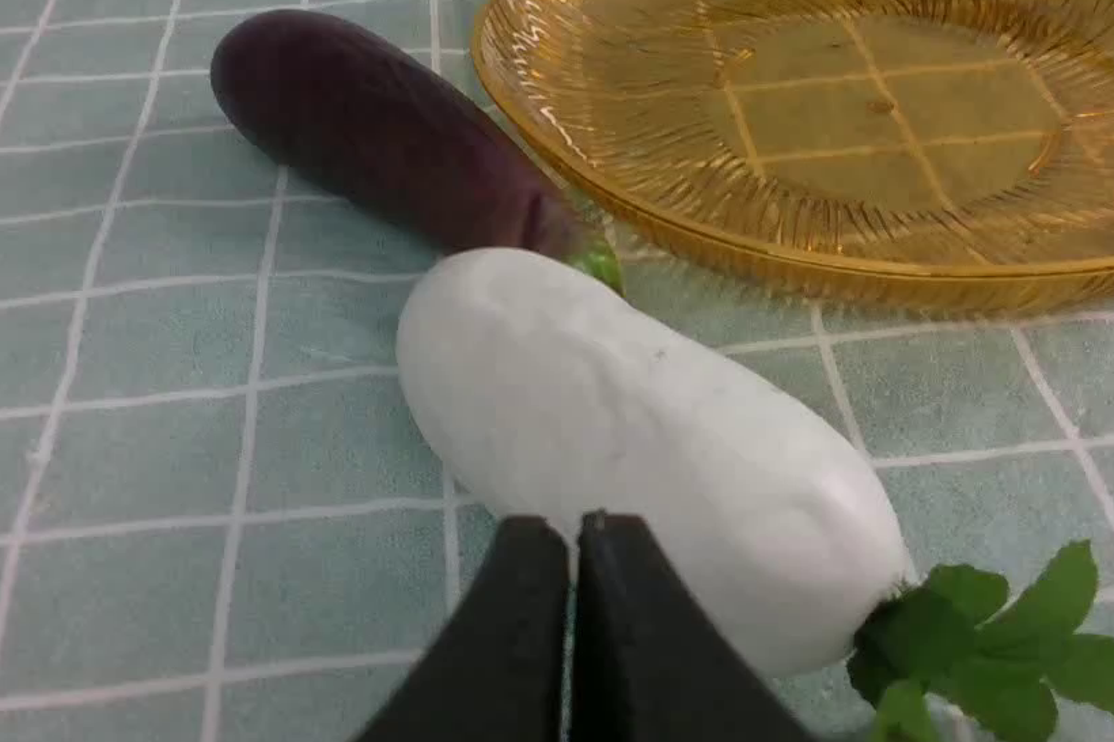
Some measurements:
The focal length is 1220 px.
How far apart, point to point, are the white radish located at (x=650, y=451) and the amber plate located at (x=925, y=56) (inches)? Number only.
9.5
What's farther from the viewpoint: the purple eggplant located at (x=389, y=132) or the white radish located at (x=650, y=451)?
purple eggplant
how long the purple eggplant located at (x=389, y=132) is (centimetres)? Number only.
13.3
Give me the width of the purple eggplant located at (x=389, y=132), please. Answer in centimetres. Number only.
4.1
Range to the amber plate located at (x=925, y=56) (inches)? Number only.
15.9
